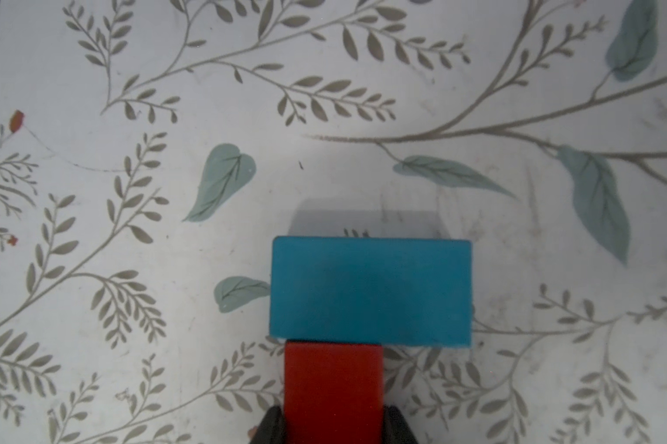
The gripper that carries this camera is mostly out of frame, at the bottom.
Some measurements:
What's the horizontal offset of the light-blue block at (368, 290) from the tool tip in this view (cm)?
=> 0.8 to the right
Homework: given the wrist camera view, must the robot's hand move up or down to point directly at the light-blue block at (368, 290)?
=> up
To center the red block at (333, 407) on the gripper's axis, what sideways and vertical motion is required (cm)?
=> 0.1 to the left / 1.6 up
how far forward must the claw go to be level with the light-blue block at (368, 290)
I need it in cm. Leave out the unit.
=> 0.7
